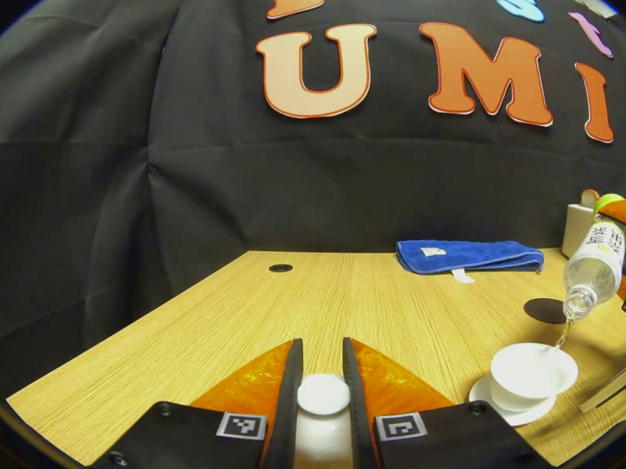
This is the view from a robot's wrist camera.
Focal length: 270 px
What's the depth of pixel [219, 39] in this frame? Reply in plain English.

The camera is 54.6 centimeters from pixel [219, 39].

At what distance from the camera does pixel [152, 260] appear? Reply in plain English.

It's about 63.6 centimeters away.

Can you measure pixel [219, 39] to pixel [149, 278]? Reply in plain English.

My estimate is 79.9 centimeters.

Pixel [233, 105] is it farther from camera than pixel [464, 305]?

Yes

